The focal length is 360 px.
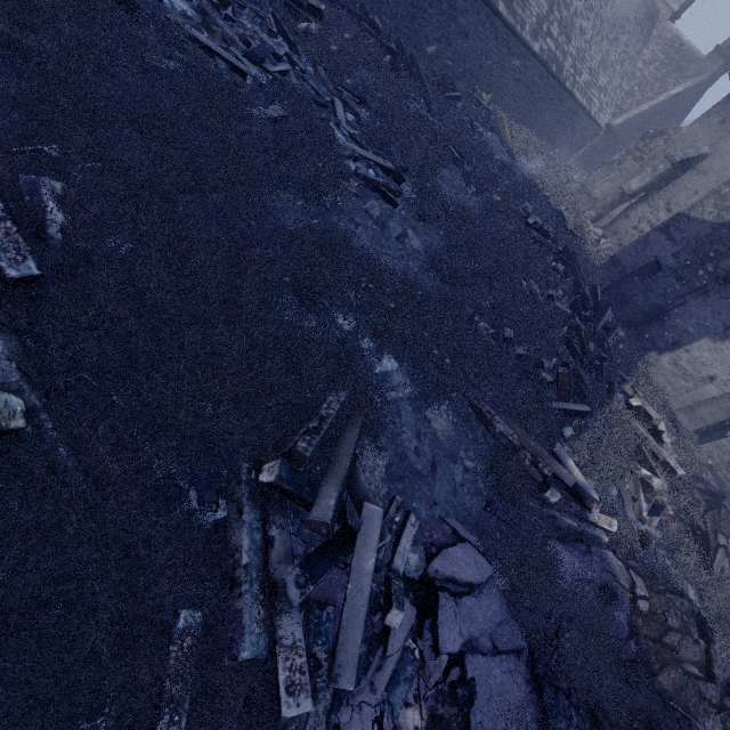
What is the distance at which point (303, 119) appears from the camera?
20.9ft

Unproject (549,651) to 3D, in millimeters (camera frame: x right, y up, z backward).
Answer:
(1935, -3013, -3834)

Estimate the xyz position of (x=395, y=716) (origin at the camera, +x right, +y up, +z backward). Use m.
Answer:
(0.24, -2.77, -2.87)

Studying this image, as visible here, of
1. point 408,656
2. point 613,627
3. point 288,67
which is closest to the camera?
point 408,656

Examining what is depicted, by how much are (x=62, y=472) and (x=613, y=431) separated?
28.0 ft

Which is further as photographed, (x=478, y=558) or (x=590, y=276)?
(x=590, y=276)

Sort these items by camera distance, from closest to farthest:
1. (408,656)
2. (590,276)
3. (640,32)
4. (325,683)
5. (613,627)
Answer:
(325,683) → (408,656) → (613,627) → (590,276) → (640,32)

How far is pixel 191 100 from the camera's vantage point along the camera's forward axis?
4.52 metres

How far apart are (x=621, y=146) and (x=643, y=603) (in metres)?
34.6

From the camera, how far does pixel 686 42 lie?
2591cm

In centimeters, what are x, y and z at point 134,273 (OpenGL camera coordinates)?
(-201, 80, -318)

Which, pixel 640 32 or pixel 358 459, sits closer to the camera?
pixel 358 459

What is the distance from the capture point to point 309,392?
3.63 meters

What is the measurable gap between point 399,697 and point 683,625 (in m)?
4.21

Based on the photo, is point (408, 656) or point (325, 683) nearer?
point (325, 683)

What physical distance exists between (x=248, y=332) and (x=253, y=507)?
1.64 meters

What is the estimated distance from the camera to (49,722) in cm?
180

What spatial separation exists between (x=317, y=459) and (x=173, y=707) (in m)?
1.81

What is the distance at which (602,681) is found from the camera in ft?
12.8

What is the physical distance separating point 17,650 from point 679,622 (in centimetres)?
669

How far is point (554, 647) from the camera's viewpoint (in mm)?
3902

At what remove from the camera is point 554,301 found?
918 centimetres

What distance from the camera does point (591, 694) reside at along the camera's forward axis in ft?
12.3
